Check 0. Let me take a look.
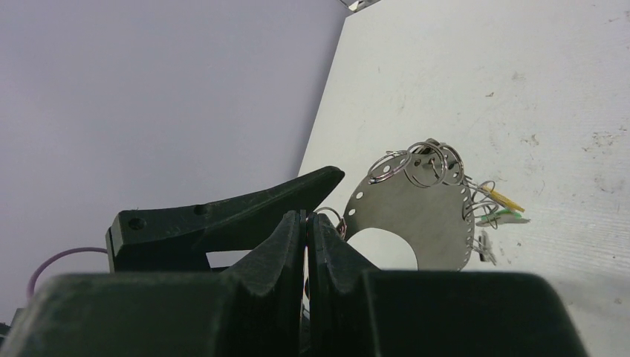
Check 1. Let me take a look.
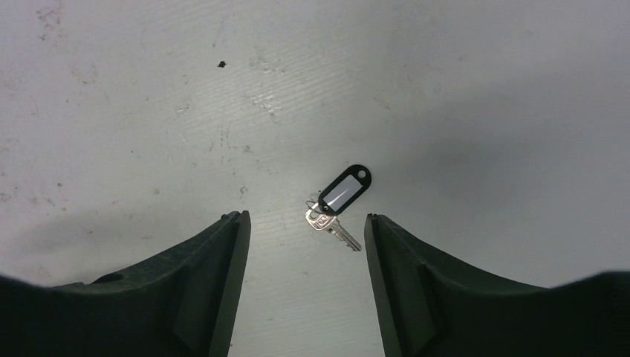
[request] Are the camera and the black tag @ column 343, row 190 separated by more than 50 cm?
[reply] No.
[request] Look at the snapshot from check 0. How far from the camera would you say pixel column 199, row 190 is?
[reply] 69.9 cm.
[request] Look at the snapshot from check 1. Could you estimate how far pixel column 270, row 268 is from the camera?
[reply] 27.7 cm.
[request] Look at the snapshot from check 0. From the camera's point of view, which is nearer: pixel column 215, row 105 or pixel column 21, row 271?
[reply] Pixel column 21, row 271.
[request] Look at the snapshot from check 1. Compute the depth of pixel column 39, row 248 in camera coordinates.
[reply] 30.4 cm.
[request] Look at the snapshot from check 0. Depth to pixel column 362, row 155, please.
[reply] 63.5 cm.
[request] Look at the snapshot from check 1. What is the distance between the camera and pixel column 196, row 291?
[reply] 8.3 cm.
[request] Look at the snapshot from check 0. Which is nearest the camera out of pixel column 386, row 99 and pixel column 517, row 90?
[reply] Pixel column 517, row 90.
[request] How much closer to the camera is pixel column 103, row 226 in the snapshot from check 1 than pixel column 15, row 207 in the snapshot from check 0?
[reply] 23.9 cm.
